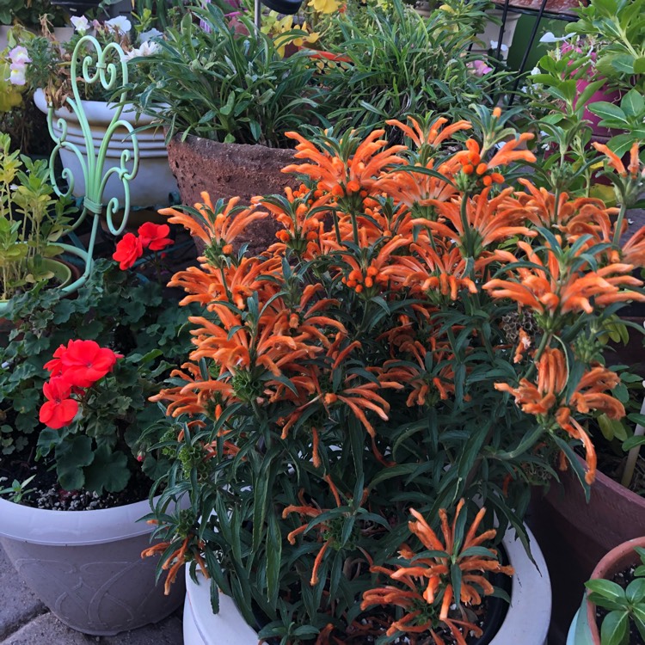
the orange tubular flower at (578, 401) to the spot at pixel (311, 416) straight line (metres): 0.26
estimated depth of the orange tubular flower at (578, 401) (metres): 0.80
d_depth(the spot at pixel (132, 511), the spot at pixel (311, 416)) (metres): 0.22
depth at the spot at pixel (84, 414) (metres): 1.19
the spot at pixel (561, 354) z distance from camera (metres): 0.83
